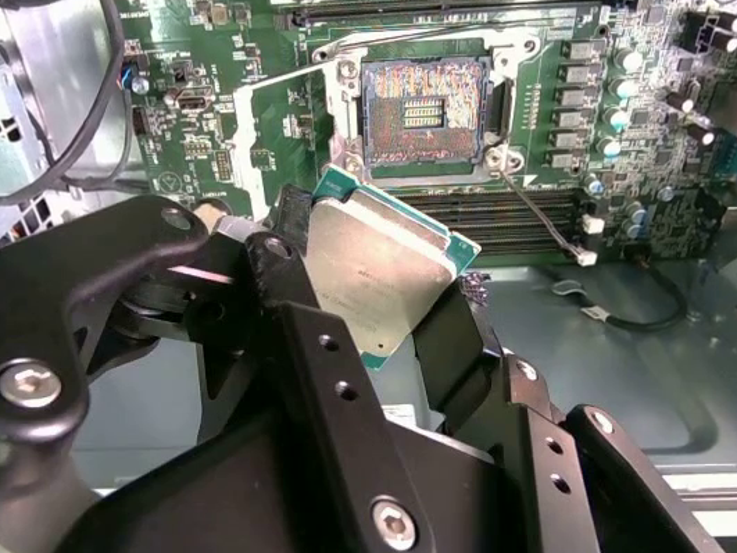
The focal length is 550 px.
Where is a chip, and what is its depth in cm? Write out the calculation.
Pixel: (424, 106)
Opposite edges: (364, 113), (486, 109)
Size in pixels = √((486 − 364)² + (113 − 109)²) = 122 px
Actual size ≈ 5.8 cm
Distance from the camera = focal length × actual size / size in pixels = 550 × 5.8 / 122 = 26.1 cm
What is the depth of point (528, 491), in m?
0.080
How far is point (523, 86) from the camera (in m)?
0.257
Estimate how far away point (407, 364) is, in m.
0.256
